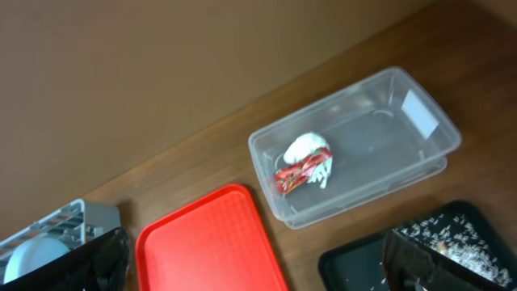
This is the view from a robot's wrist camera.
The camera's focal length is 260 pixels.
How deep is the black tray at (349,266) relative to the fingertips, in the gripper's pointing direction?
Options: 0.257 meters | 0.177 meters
0.257 meters
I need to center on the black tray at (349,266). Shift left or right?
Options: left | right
right
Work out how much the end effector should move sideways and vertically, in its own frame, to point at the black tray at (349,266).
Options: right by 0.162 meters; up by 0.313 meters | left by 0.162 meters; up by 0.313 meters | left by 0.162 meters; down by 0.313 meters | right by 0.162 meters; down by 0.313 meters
right by 0.162 meters; down by 0.313 meters
